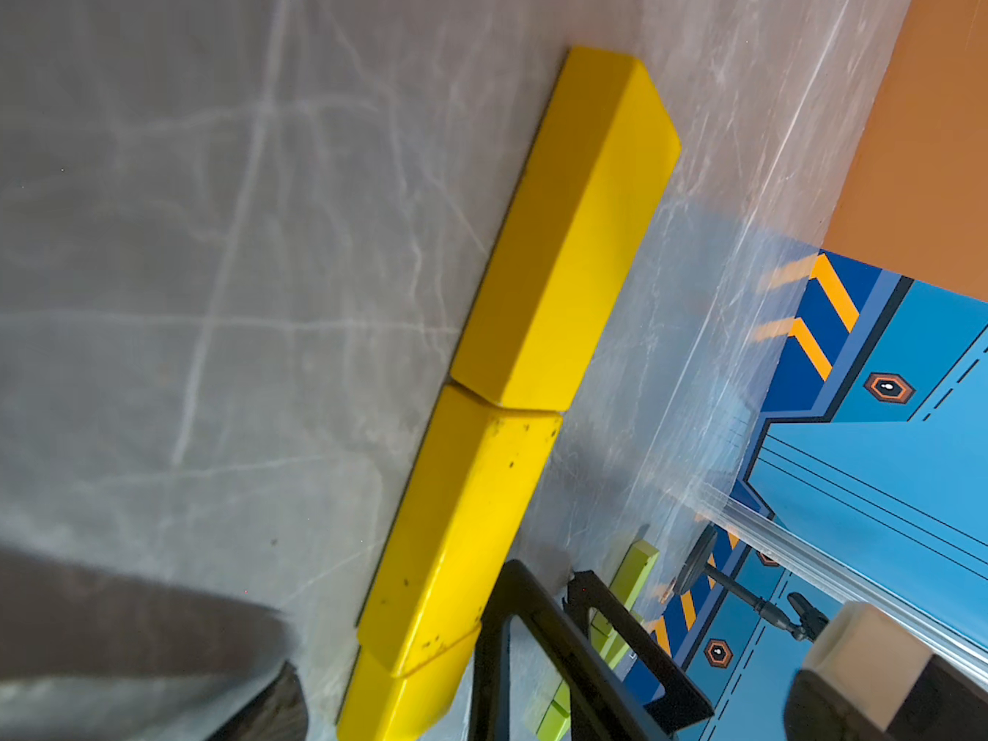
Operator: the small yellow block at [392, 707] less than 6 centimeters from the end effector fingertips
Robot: Yep.
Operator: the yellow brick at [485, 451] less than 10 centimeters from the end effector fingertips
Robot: Yep.
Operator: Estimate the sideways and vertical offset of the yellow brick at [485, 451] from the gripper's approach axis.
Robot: 1.3 centimeters to the left; 4.0 centimeters up.
